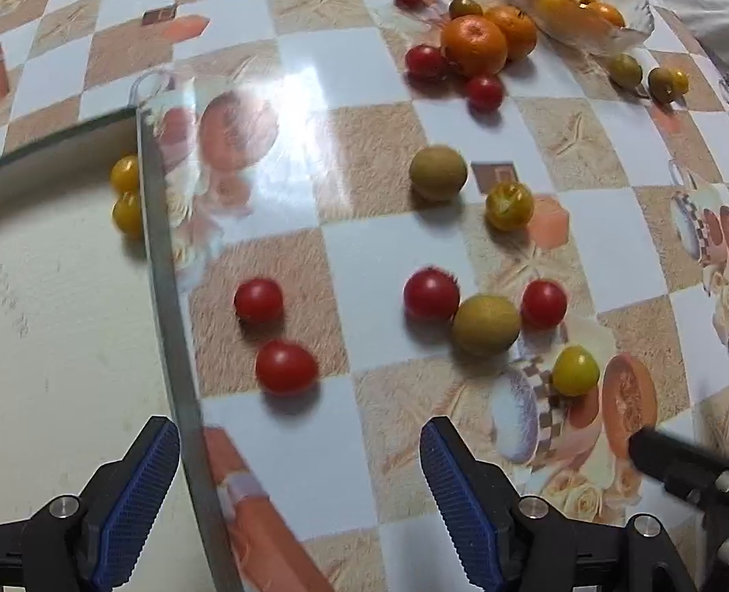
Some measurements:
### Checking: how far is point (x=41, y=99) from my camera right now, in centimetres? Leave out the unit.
19.4

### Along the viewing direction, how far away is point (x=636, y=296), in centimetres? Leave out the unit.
19.3

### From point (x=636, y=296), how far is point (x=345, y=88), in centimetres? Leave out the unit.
19.1

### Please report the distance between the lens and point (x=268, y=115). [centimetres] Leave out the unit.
19.8

